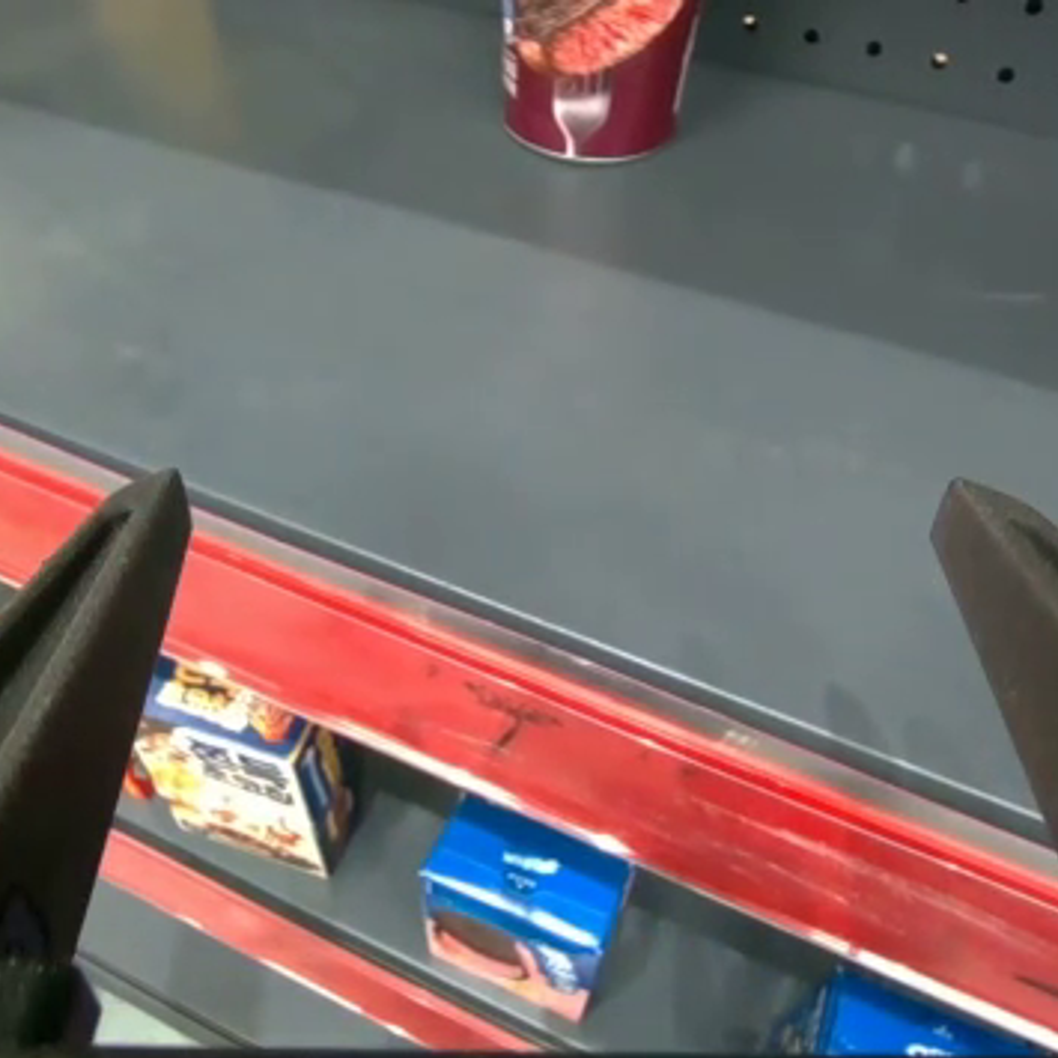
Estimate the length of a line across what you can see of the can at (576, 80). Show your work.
Real size ≈ 6.9 cm
Endpoints: (505, 80), (683, 80)
Apparent size = 683 - 505 = 178 px
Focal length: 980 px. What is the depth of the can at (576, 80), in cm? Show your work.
Depth = focal length × real size / apparent size = 980 × 6.9 / 178 = 38.0 cm
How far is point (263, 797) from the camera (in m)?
0.52
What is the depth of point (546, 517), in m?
0.28
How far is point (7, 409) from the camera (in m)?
0.29
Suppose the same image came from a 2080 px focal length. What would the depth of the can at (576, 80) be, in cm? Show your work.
Depth = focal length × real size / apparent size = 2080 × 6.9 / 178 = 80.6 cm
